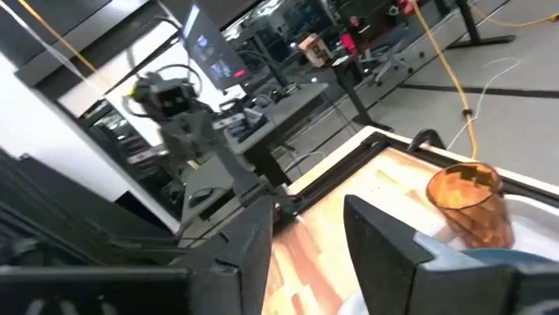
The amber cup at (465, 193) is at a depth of 399 mm.
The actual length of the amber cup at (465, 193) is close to 114 mm.
